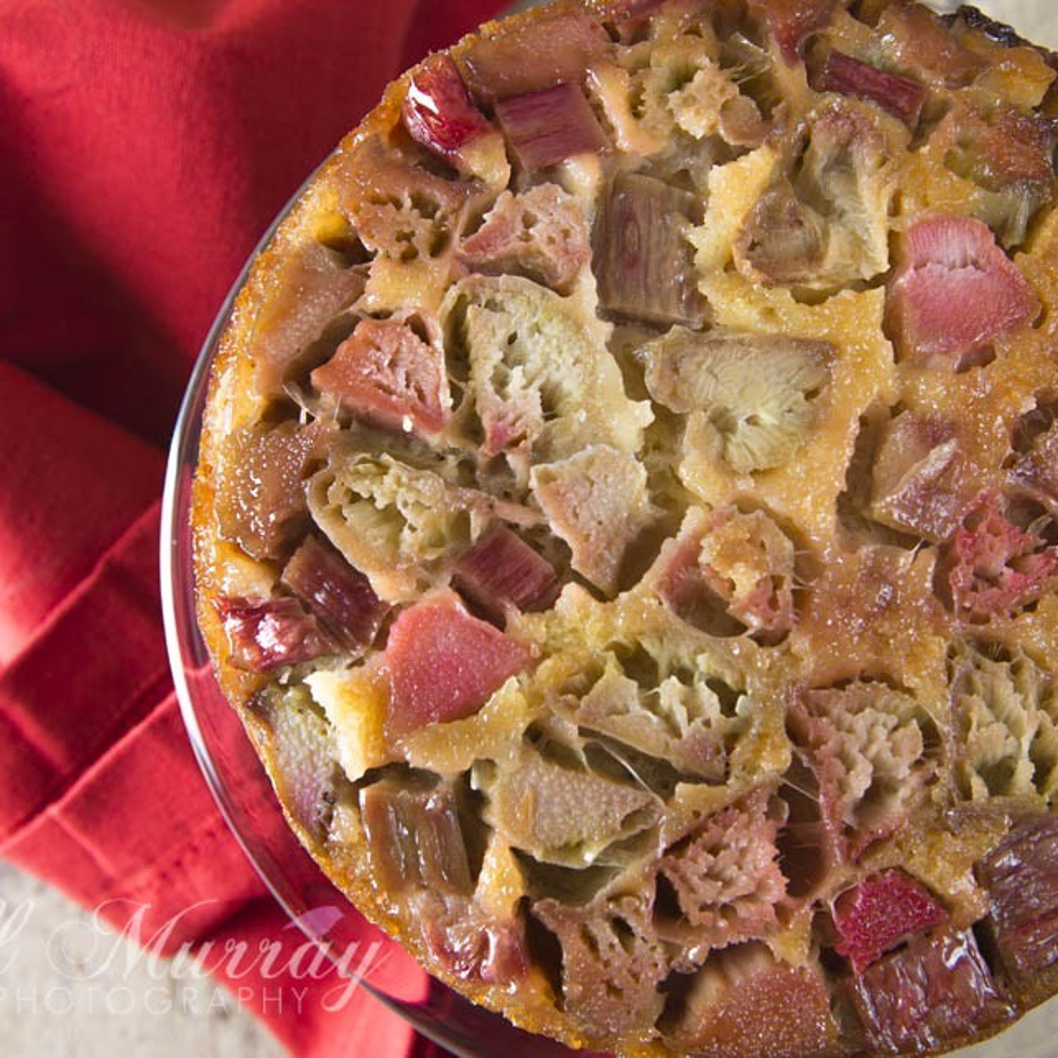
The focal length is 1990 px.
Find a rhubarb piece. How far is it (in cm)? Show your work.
Pixel: (400, 519)
Edges: (308, 501), (537, 524)
Size in pixels = √((537 - 308)² + (524 - 501)²) = 230 px
True size ≈ 4.3 cm
Depth = focal length · true size / size in pixels = 1990 · 4.3 / 230 = 37.2 cm
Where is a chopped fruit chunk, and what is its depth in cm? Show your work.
Pixel: (739, 392)
Edges: (642, 359), (815, 412)
Size in pixels = √((815 - 642)² + (412 - 359)²) = 181 px
True size ≈ 3.5 cm
Depth = focal length · true size / size in pixels = 1990 · 3.5 / 181 = 38.5 cm
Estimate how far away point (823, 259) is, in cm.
39.2
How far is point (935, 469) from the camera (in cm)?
38.2
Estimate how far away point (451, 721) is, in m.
0.370
